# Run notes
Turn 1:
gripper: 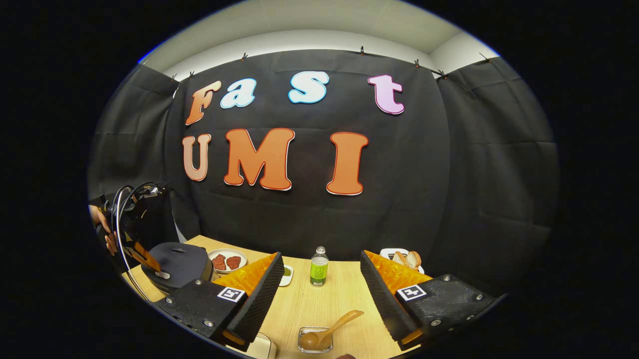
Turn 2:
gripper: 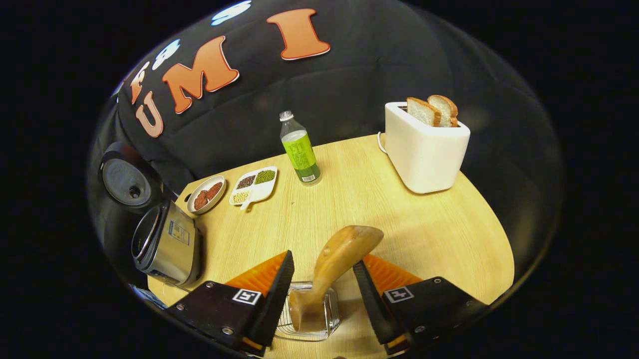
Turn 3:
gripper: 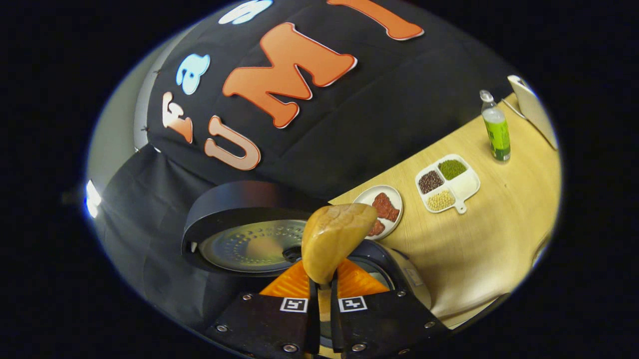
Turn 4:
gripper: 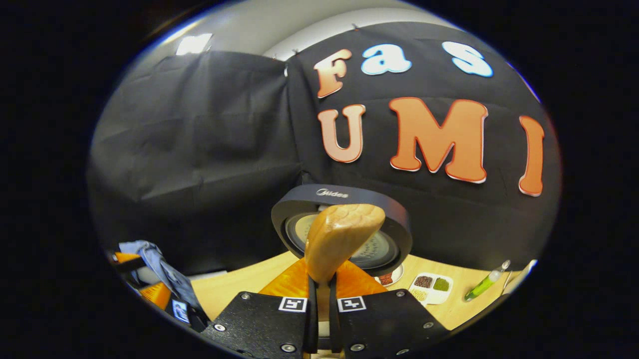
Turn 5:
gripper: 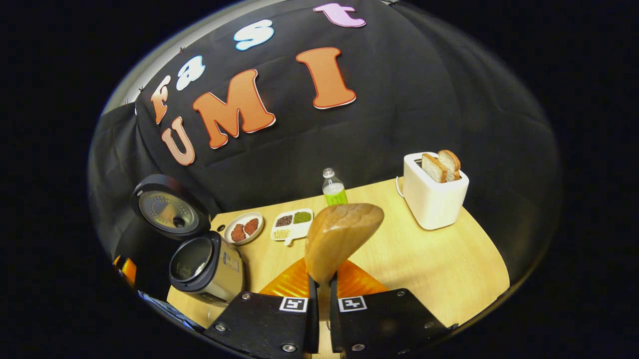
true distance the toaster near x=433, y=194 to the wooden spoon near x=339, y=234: 30.5 centimetres.
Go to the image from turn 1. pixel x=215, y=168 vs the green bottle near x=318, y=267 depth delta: 22.5 centimetres.
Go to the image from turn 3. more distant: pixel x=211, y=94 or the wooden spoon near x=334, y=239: Pixel x=211, y=94.
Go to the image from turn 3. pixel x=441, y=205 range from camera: 29.4 centimetres.
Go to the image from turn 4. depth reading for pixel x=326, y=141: 74.8 centimetres.
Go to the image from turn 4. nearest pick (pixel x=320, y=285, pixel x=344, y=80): Pixel x=320, y=285.
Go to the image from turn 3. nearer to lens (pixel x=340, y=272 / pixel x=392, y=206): Pixel x=340, y=272.
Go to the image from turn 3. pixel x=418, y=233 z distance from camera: 31.4 centimetres.
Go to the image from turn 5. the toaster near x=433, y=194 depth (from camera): 27.8 centimetres.
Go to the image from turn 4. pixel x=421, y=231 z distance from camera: 50.1 centimetres.
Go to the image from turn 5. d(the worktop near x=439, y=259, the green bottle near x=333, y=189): 33.9 centimetres.
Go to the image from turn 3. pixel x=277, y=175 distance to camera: 66.4 centimetres.
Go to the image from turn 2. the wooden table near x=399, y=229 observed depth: 24.5 centimetres.
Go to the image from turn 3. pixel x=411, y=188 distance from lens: 41.6 centimetres.
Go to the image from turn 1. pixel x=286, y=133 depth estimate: 64.6 centimetres.
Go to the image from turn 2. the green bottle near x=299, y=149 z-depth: 32.2 centimetres.
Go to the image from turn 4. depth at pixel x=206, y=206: 71.5 centimetres.
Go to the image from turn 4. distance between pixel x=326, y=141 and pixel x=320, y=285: 72.7 centimetres.
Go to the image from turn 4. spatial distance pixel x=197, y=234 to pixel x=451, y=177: 124.4 centimetres.
